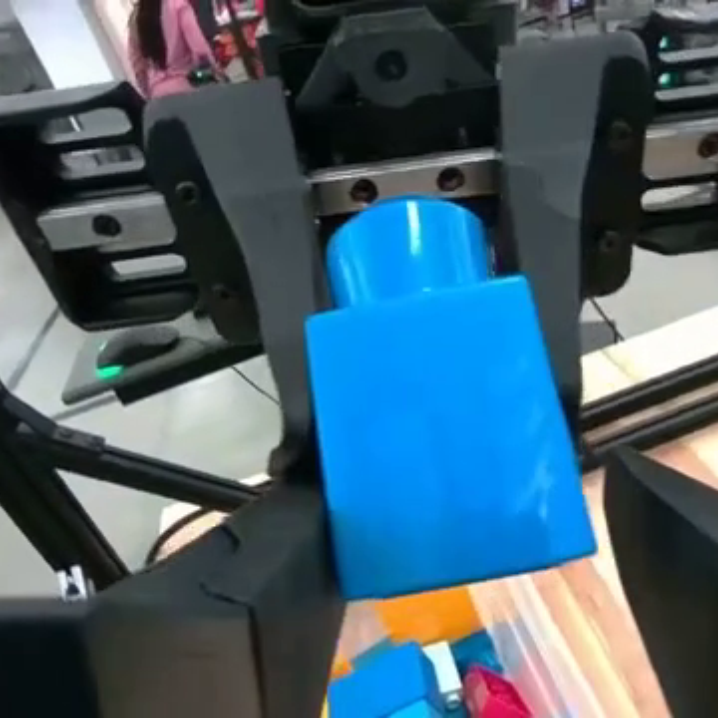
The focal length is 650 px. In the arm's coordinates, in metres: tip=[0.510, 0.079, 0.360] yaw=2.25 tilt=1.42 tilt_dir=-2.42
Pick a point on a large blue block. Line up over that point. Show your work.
Large blue block: at (455, 505)
Where the gripper would land: (485, 473)
Offset right in the picture ≈ -0.003 m
Offset up in the picture ≈ -0.022 m
Picture right, in the arm's axes = (cos(yaw), sin(yaw)) = (cos(2.25), sin(2.25)) = (-0.628, 0.778)
Picture up, in the arm's axes = (-sin(yaw), cos(yaw)) = (-0.778, -0.628)
Move = offset right · picture right + offset up · picture up = -0.003 · (-0.628, 0.778) + (-0.022) · (-0.778, -0.628) = (0.019, 0.011) m
Target = tip + move = (0.510, 0.079) + (0.019, 0.011) = (0.529, 0.090) m
Distance to move = √(0.019² + 0.011²) = 0.022 m
Lined up to begin with (within 0.02 m)? 0.022 ≥ 0.02, so no
